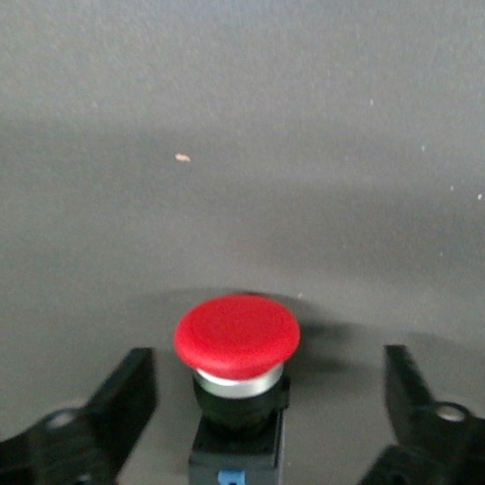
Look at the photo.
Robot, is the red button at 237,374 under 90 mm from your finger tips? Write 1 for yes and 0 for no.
1
